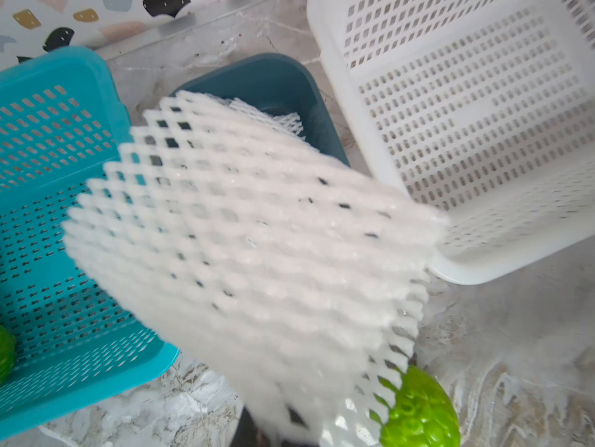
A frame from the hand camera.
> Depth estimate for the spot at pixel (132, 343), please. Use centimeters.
21.9 centimeters
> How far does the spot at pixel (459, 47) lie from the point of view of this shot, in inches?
12.7 inches
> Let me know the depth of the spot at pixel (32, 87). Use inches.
7.9 inches
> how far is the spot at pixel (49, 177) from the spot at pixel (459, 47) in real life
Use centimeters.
50.8 centimeters
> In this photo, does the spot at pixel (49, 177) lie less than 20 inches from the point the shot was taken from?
yes
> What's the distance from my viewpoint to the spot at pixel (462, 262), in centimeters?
19.8 centimeters
